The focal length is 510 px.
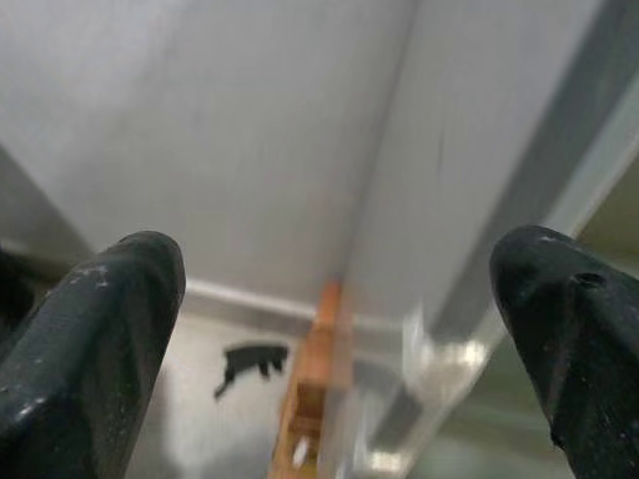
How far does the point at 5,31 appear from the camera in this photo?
0.64m

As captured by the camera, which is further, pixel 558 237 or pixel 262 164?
pixel 262 164

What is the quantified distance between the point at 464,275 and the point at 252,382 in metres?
0.78

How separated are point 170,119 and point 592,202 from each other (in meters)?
0.63

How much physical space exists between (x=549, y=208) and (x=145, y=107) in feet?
2.10

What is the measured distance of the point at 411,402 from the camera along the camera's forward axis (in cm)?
25.2

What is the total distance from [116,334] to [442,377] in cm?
19.4

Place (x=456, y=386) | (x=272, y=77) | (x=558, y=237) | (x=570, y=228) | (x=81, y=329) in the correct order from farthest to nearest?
(x=272, y=77), (x=456, y=386), (x=570, y=228), (x=558, y=237), (x=81, y=329)

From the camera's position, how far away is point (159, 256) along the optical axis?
0.09 metres

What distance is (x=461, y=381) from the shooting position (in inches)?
9.34

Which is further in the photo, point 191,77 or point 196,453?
point 196,453

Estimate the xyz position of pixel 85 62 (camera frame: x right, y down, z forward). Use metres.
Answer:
(-0.305, -0.230, 0.653)

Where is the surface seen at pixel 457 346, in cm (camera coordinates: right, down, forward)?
(5.9, 4.6, 21.9)

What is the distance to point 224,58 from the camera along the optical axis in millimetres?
619

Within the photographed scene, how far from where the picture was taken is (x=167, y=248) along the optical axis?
95mm

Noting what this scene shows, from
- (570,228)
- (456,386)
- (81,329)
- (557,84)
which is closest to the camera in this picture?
(81,329)

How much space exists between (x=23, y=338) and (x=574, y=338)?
74 mm

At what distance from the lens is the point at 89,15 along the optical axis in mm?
605

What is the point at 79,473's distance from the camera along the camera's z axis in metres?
0.06

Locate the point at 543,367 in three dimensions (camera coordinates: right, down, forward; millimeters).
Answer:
(37, 21, 84)

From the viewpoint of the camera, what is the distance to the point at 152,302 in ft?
0.27

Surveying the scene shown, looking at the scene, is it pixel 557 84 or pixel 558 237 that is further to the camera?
pixel 557 84

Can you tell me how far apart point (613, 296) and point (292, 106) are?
2.011 feet
